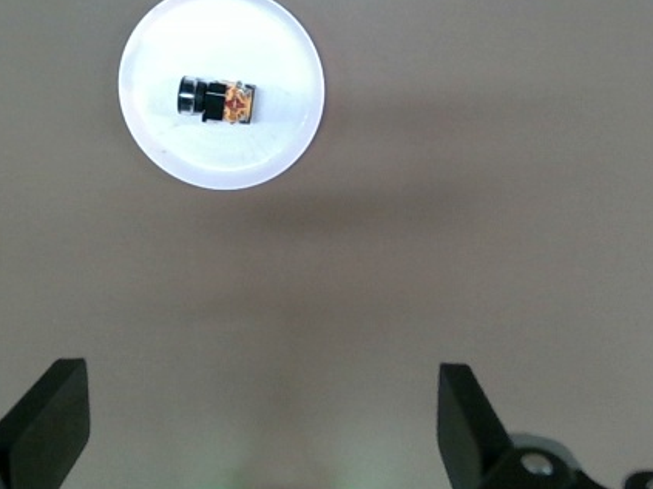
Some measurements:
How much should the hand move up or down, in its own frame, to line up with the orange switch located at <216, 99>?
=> It's 7.2 centimetres up in the gripper's frame.
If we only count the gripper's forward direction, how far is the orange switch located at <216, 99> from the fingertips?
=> 37.6 centimetres along the approach axis.
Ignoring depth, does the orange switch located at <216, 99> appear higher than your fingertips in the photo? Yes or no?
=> Yes.
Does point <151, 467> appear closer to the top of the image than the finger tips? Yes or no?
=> No.
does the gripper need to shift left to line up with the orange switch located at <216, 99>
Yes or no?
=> Yes.
